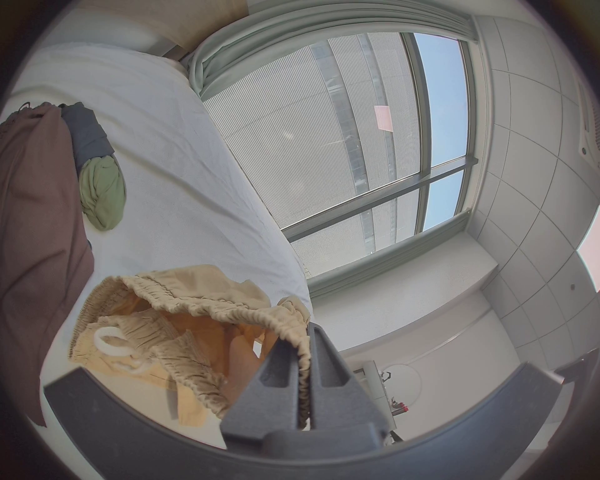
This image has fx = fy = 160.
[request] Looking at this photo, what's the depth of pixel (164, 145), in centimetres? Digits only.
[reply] 35.7
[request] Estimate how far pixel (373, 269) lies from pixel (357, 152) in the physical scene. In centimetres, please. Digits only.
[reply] 143.8
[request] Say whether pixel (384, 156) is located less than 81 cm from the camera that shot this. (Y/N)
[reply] N.
